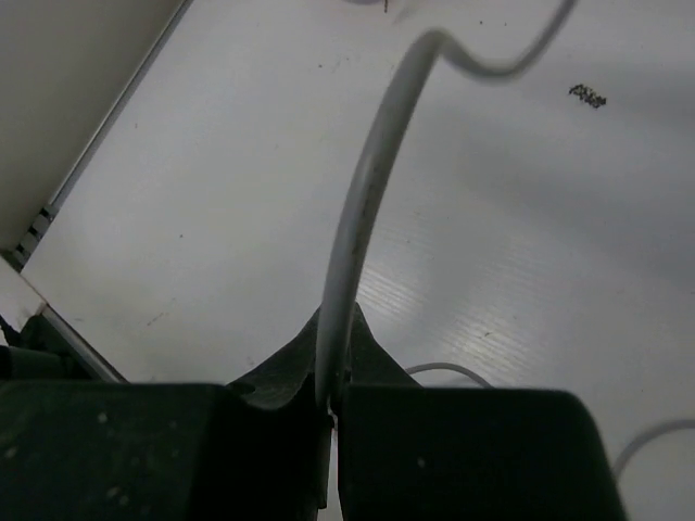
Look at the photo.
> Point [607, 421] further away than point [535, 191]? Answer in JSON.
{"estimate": false}
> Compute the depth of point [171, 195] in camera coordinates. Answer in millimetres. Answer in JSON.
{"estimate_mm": 470}
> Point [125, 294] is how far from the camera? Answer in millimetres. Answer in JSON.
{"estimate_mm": 447}
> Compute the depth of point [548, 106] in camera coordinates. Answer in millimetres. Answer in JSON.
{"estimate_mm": 325}
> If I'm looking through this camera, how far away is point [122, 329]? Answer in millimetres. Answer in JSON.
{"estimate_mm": 432}
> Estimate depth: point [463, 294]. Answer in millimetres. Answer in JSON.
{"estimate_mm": 304}
